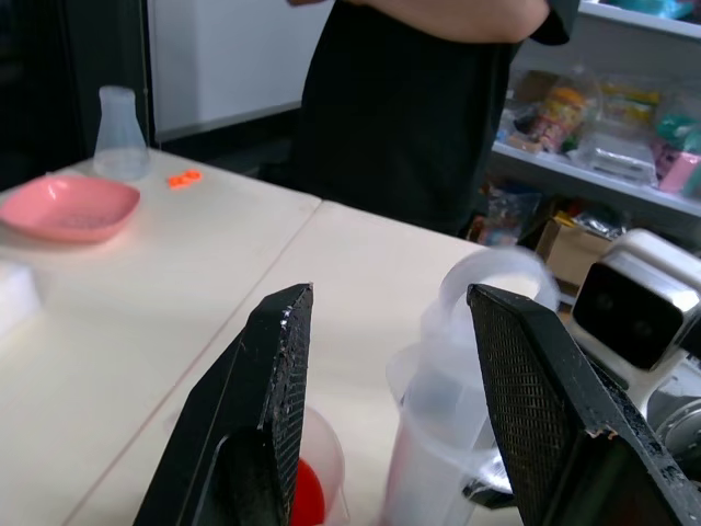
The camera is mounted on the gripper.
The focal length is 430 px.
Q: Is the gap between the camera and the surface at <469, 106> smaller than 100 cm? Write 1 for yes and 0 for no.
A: 1
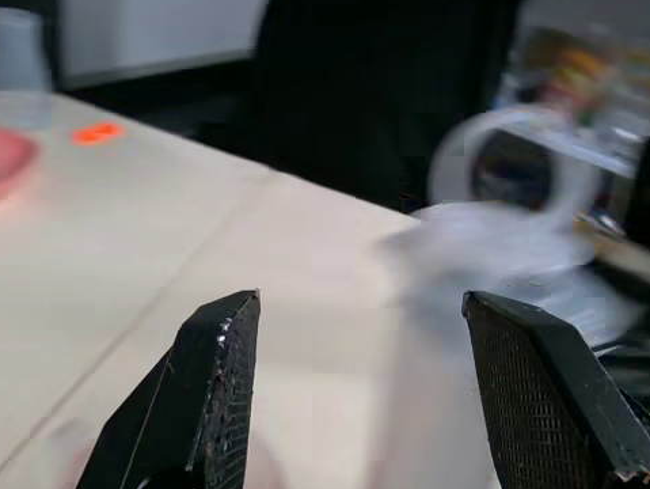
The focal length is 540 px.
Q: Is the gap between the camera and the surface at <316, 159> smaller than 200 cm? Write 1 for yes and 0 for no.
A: 1
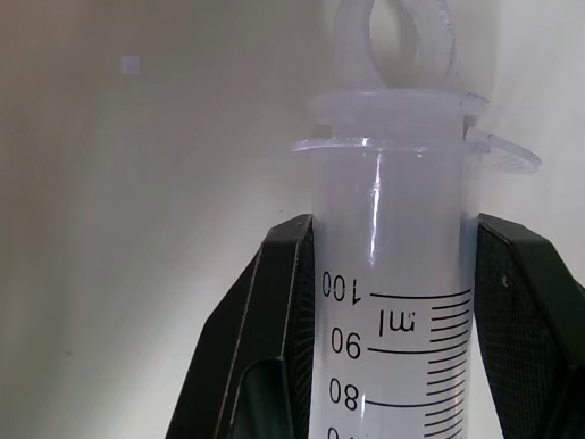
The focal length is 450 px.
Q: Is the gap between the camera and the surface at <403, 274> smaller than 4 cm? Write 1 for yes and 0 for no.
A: 0
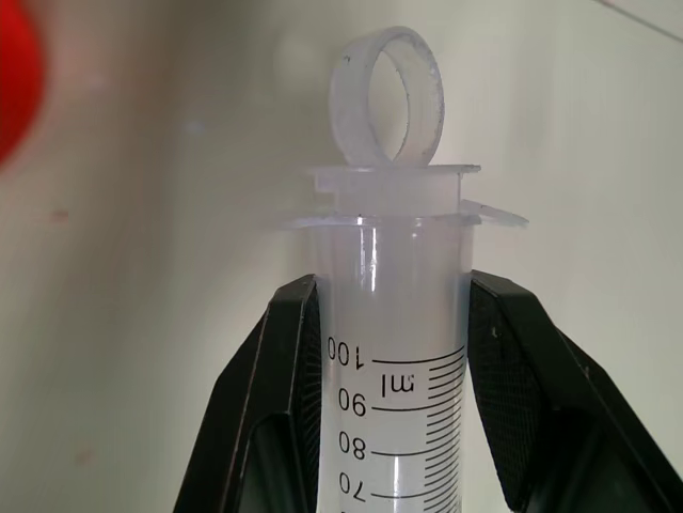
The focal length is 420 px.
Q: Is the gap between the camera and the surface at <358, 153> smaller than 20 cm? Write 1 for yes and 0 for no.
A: 1
